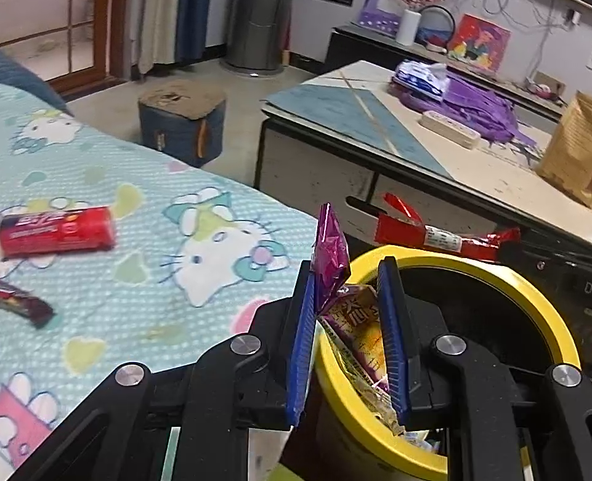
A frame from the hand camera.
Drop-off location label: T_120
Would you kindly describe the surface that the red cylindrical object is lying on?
It is lying on a pale blue-green cloth printed with cartoon cats and hearts.
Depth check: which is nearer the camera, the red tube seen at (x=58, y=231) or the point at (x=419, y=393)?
The point at (x=419, y=393)
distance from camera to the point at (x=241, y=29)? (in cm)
209.3 cm
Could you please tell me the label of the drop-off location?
T_120
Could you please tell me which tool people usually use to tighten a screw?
A screwdriver
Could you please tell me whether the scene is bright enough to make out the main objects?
Yes, the scene is lit well enough to see the main objects clearly.
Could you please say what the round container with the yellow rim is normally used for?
Holding rubbish
